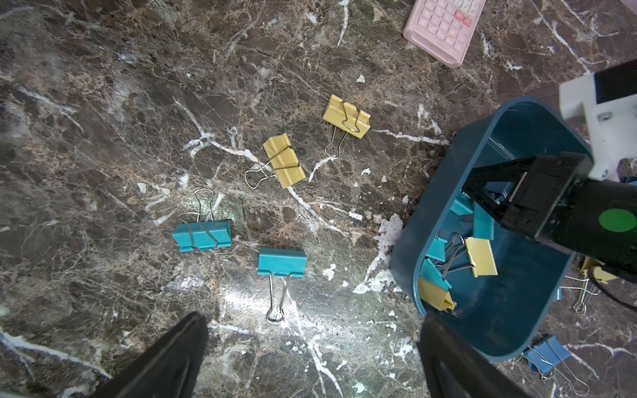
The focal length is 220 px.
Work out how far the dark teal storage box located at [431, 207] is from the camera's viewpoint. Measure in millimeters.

Roughly 235 mm.

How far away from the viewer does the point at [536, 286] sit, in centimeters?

Roughly 24.8 cm.

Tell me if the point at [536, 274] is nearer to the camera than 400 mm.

Yes.

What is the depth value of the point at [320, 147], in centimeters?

Roughly 25.6 cm.

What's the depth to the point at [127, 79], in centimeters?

Roughly 21.9 cm.

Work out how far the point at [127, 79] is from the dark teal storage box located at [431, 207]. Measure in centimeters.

Roughly 32.9 cm.

